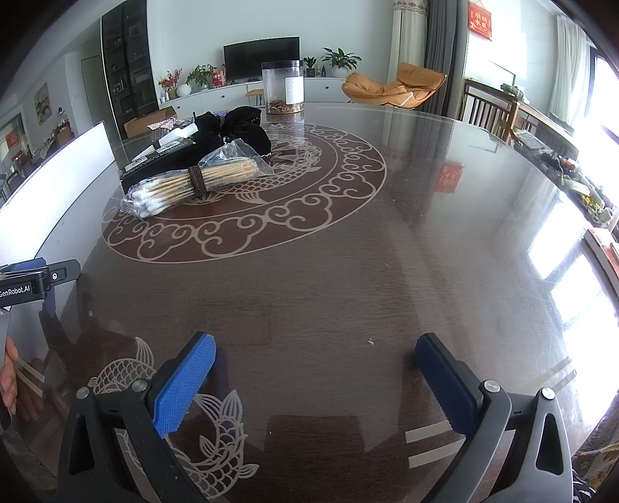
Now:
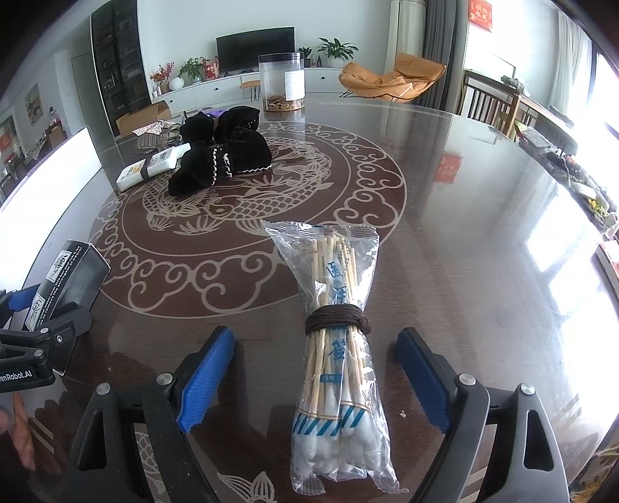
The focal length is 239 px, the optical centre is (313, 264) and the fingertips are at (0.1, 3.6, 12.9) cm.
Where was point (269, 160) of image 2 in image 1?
[268, 149]
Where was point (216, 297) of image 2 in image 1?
[214, 246]
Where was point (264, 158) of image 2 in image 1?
[263, 145]
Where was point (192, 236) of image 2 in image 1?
[197, 205]
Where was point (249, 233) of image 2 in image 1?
[246, 202]
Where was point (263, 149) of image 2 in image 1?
[263, 138]
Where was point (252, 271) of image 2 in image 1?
[246, 227]
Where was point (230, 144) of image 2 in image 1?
[235, 134]
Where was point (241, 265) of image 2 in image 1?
[237, 223]
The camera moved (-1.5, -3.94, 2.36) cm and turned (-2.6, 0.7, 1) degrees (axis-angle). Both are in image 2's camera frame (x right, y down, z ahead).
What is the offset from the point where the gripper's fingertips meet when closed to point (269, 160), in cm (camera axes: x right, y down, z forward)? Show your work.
Match in image 1: (268, 149)
Lens distortion: too large to triangulate
Depth by eye ≈ 22.4 cm
Right of the camera ≈ -4.5 cm
Down from the camera ≈ -10.6 cm
From the fingertips = (right, down, depth) - fingertips = (-4.5, -10.6, 22.4) - (0.1, 3.6, 12.9) = (-4.6, -14.2, 9.5) cm
Between the fingers? no
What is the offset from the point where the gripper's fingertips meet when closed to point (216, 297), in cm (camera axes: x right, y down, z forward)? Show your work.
Match in image 1: (214, 246)
Lens distortion: small
With the camera's turn undone = (214, 246) rotated by (2.6, -0.7, -1) degrees = (210, 237)
Disparity in y = 237 - 297 = -60 px
Pixels from centre = 237 - 264 = -27 px
Depth = (focal length × move down - pixels from centre × move ahead) / disparity = (239 × (-3.94) - (-27) × 2.36) / (-60) = (-941.66 - (-63.72)) / (-60) = -877.94 / (-60) = 14.6 cm
Right of the camera ≈ -6.3 cm
Down from the camera ≈ 2.1 cm
From the fingertips = (right, down, depth) - fingertips = (-6.3, 2.1, 14.6) - (0.1, 3.6, 12.9) = (-6.4, -1.5, 1.7) cm
Between the fingers? no
